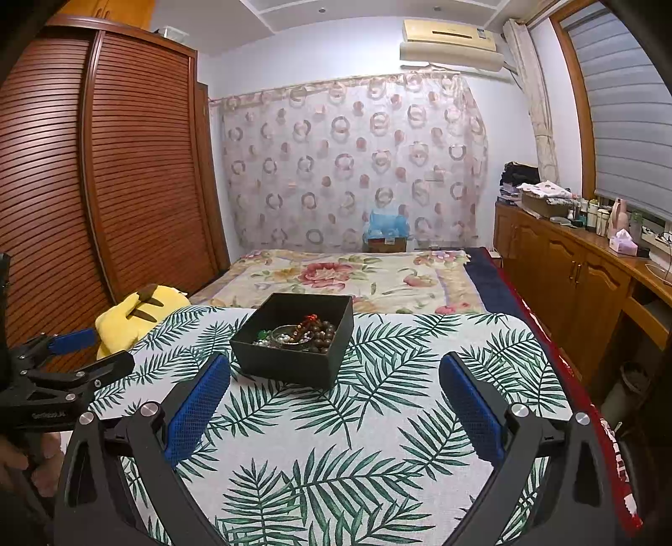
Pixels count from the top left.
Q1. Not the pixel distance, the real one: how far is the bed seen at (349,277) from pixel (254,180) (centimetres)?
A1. 147.0

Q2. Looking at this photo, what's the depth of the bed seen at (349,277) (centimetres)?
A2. 125.9

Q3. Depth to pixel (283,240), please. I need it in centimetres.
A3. 231.5

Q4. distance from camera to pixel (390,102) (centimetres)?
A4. 168.5

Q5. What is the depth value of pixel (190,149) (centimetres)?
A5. 110.2

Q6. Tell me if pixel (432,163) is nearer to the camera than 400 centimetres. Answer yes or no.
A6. Yes

